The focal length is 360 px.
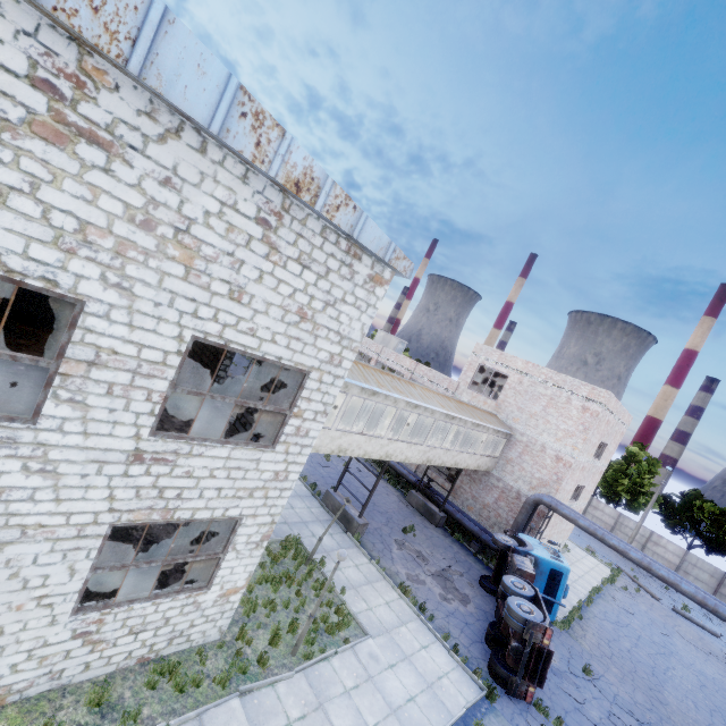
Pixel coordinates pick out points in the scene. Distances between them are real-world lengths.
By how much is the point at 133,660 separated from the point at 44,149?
10.4 m

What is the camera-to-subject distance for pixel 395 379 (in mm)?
16891

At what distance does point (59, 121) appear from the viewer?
4652mm

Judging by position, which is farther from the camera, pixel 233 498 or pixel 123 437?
pixel 233 498

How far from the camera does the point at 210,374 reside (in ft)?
46.0

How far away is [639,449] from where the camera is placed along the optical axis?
42.0m

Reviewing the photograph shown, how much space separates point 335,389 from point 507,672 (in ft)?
40.4

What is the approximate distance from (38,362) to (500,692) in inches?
660

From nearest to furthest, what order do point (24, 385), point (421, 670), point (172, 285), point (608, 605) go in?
1. point (172, 285)
2. point (24, 385)
3. point (421, 670)
4. point (608, 605)

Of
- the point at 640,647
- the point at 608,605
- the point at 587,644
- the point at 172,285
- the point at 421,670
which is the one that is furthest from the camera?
the point at 608,605

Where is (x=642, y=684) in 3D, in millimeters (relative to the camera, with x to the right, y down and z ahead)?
(13204, 15186, 17141)

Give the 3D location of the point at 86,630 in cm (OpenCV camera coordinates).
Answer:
(-564, 545, 741)

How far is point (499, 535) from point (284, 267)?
18589mm

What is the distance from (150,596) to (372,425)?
13726mm

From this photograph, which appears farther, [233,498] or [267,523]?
[267,523]

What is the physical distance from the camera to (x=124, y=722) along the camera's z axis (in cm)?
738

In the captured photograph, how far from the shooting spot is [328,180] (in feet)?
22.7

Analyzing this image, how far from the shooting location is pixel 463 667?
42.5 feet

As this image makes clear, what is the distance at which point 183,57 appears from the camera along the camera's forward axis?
4953mm

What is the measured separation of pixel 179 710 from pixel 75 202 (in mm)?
10369

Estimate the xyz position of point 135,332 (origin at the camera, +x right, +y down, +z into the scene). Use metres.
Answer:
(-3.79, -0.50, 6.05)

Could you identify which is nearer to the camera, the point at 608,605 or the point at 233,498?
the point at 233,498

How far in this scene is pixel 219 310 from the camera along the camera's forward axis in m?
6.79
